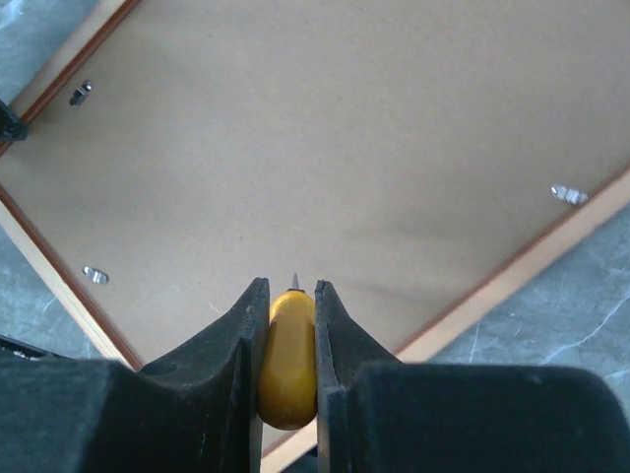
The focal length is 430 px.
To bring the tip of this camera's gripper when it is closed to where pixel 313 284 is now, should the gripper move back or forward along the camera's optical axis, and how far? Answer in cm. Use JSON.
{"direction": "forward", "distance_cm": 14.6}

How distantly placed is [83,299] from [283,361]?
0.917 feet

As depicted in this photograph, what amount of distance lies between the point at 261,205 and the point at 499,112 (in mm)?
168

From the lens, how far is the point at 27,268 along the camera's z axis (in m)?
0.343

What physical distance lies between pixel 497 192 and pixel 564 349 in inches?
4.42

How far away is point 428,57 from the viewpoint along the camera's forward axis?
0.903 ft

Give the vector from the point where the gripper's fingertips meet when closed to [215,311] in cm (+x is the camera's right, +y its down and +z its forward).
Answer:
(-6.6, 3.7, 16.0)

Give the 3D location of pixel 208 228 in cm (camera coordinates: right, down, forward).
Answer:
(-7.7, -0.6, 30.5)

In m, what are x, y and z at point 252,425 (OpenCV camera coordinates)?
(-0.013, 0.039, 0.088)

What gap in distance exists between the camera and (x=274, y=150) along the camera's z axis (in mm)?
294

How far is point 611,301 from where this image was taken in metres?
0.273

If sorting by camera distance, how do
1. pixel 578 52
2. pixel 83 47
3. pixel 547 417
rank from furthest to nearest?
1. pixel 83 47
2. pixel 578 52
3. pixel 547 417

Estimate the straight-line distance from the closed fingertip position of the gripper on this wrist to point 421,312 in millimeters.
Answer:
160

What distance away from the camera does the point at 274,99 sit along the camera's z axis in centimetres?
29.2

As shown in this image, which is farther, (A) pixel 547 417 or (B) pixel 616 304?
(B) pixel 616 304

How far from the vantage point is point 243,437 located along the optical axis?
0.078m

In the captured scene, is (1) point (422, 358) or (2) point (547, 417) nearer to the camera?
(2) point (547, 417)

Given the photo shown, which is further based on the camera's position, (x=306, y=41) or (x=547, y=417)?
(x=306, y=41)

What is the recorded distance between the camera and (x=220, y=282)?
0.307 metres

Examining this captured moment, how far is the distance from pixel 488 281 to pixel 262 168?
0.553 ft

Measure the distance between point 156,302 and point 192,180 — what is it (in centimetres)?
9.4

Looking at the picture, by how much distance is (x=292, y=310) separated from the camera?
0.393ft

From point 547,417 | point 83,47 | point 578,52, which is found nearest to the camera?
point 547,417

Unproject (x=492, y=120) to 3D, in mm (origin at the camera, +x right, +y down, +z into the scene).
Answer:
(114, -74, 274)

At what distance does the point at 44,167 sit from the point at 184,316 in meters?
0.159

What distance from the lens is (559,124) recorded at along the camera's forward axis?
0.271m

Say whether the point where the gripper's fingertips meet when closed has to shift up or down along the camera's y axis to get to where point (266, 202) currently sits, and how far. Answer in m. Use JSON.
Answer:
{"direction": "up", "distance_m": 0.042}
